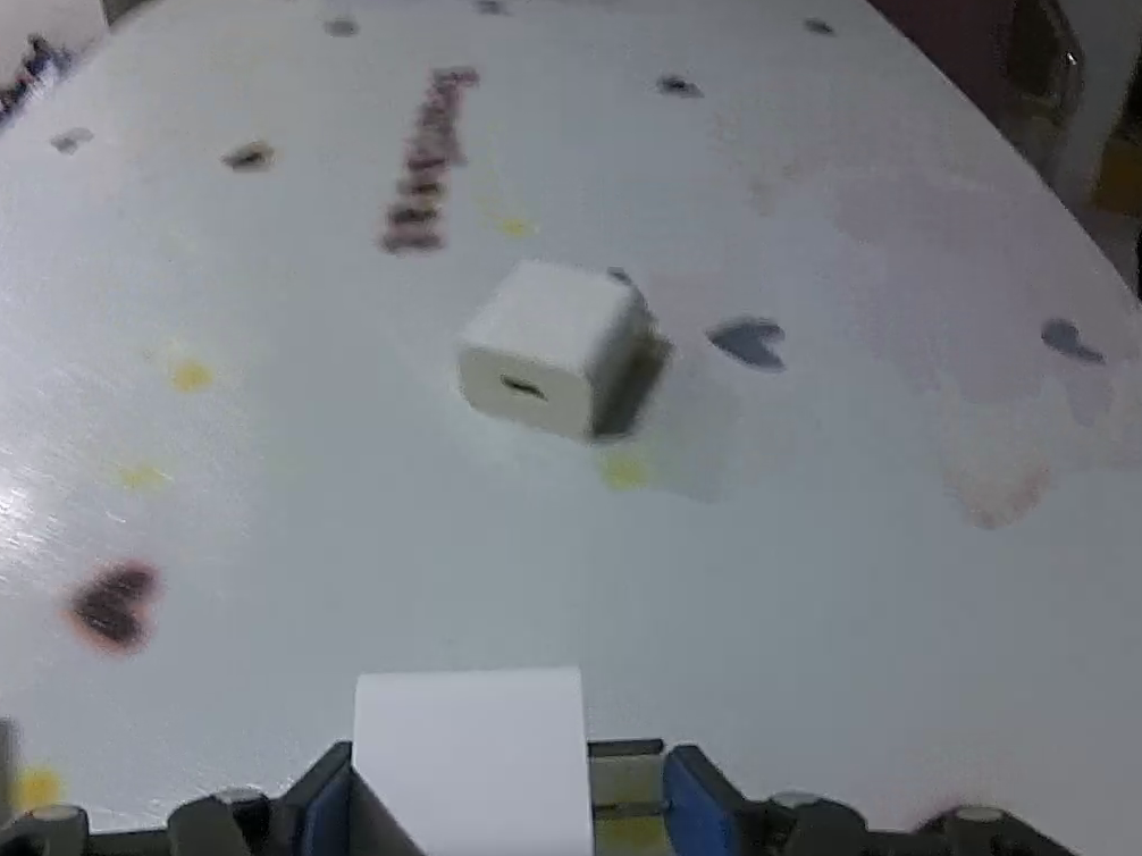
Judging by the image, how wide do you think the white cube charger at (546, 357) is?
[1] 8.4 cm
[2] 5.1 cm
2

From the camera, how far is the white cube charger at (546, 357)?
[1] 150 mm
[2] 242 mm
2

